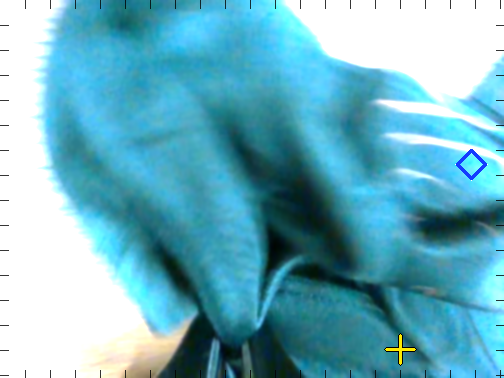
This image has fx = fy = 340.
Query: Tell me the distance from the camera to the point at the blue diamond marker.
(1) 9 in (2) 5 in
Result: 2
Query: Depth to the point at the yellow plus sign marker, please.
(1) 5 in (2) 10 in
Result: 1
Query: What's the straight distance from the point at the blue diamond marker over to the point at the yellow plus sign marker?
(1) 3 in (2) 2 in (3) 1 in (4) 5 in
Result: 1
